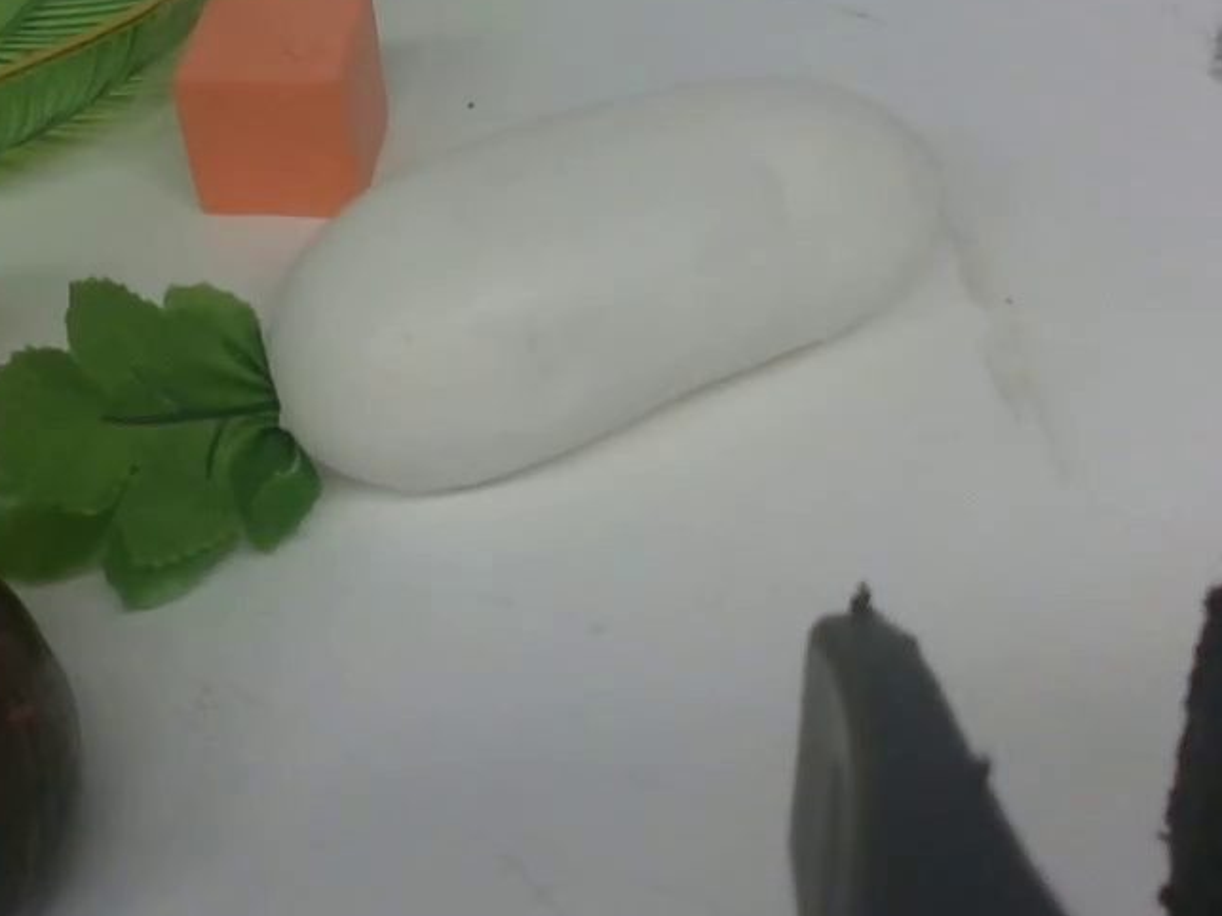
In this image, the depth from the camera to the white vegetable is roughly 0.29 m.
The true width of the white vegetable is 0.05 m.
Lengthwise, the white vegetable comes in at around 0.12 m.
